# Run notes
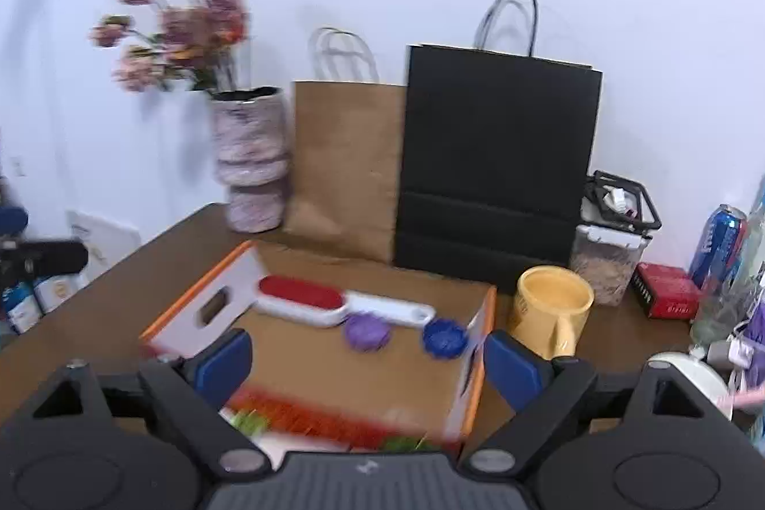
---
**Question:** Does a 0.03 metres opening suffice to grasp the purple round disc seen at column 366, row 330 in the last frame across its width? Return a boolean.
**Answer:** False

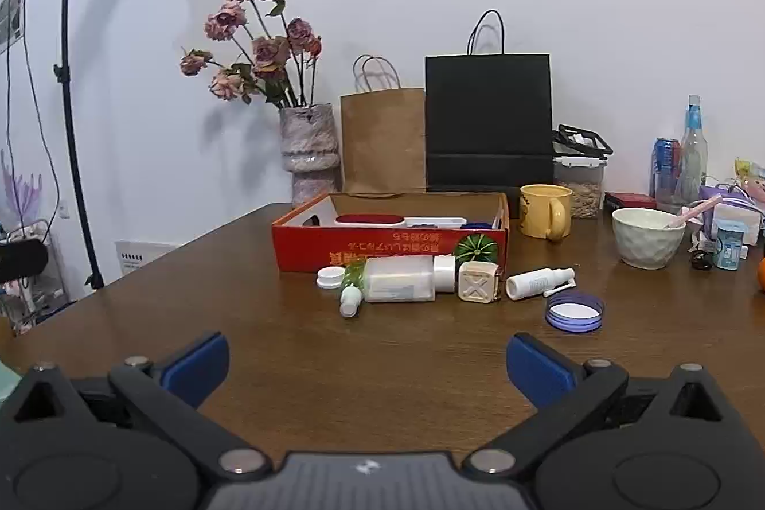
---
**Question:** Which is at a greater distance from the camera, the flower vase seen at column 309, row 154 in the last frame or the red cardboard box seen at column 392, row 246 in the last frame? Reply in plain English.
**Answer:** Looks like the flower vase.

